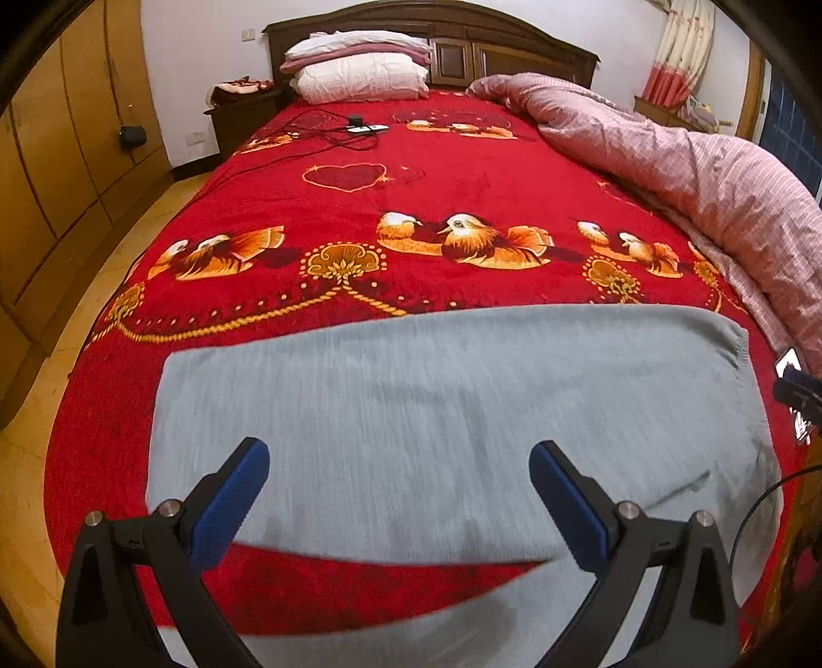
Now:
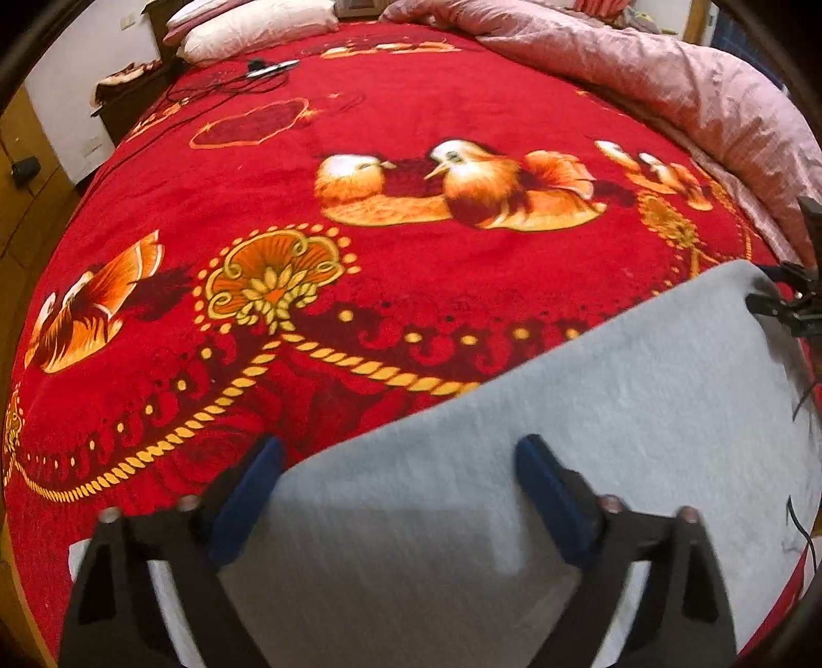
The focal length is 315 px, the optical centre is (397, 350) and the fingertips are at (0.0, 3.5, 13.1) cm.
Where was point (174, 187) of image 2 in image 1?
[294, 204]
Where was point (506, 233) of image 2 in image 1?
[469, 265]
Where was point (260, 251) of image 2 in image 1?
[341, 251]
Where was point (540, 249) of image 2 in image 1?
[485, 275]
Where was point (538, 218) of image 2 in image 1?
[491, 261]
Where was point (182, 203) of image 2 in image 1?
[300, 216]
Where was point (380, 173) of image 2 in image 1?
[413, 227]
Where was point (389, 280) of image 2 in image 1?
[399, 274]
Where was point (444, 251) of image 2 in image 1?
[431, 267]
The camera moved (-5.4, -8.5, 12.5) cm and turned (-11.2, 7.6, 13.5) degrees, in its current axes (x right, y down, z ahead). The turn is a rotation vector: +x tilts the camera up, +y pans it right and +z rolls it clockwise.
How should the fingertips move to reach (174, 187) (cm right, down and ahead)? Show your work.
Same point in image 1: (294, 204)
Lens distortion: too large to triangulate
Estimated depth ≈ 18.9 cm
Right of the camera ≈ -18.7 cm
Down from the camera ≈ -13.7 cm
From the fingertips = (right, down, depth) - fingertips = (-18.7, -13.7, 18.9) - (0.0, 3.5, 13.1) = (-18.7, -17.2, 5.8) cm
Is that point where the fingertips would close? no
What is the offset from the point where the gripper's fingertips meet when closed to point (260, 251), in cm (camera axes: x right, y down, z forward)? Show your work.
Same point in image 1: (341, 251)
Lens distortion: large, but it has little effect on this depth
With the camera's turn undone = (341, 251) rotated by (11.2, -7.6, -13.5) degrees = (258, 197)
Parallax in y = 197 - 251 = -54 px
Pixels from centre = 197 - 350 = -153 px
Depth = (focal length · move down - pixels from centre · move ahead) / parallax = (315 · (-8.5) - (-153) · 12.5) / (-54) = (-2677.5 - (-1912.5)) / (-54) = -765 / (-54) = 14.2 cm
Right of the camera ≈ -6.9 cm
Down from the camera ≈ -5.0 cm
From the fingertips = (right, down, depth) - fingertips = (-6.9, -5.0, 14.2) - (0.0, 3.5, 13.1) = (-6.9, -8.5, 1.1) cm
Is that point where the fingertips would close? no
